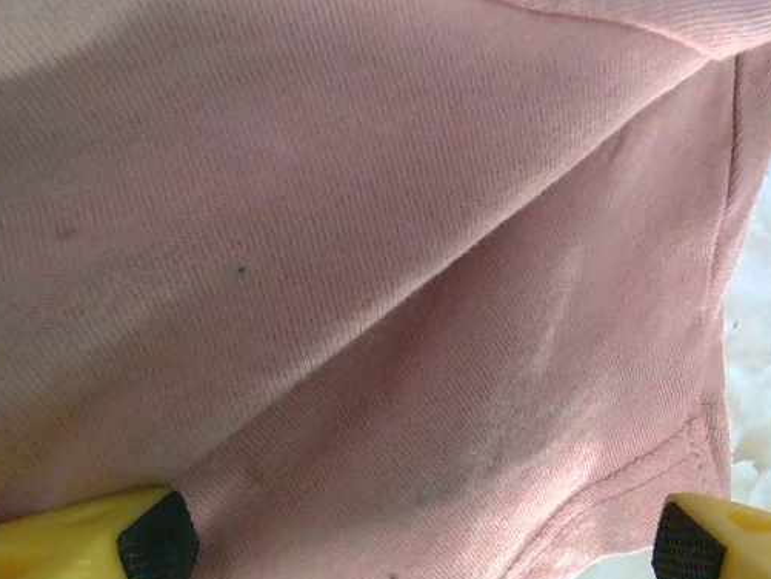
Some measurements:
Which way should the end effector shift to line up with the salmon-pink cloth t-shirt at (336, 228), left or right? Left.
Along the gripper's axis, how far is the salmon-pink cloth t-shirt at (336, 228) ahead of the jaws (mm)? Approx. 16 mm.
